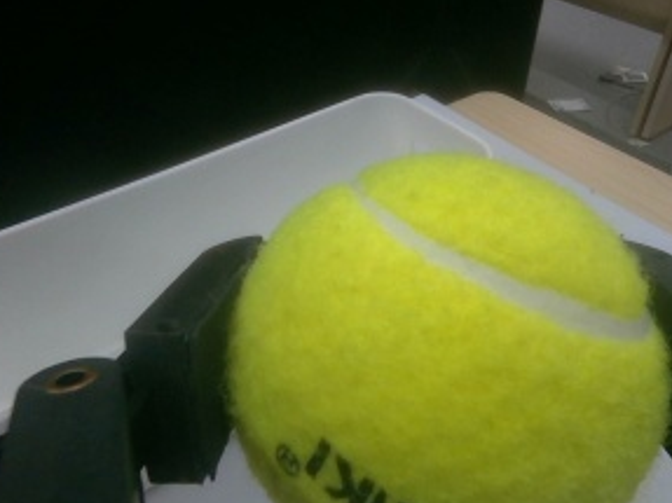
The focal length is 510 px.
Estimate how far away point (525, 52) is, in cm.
134.2
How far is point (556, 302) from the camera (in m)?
0.064
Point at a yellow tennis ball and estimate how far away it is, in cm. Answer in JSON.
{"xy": [450, 373], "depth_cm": 6.1}
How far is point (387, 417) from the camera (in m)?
0.062
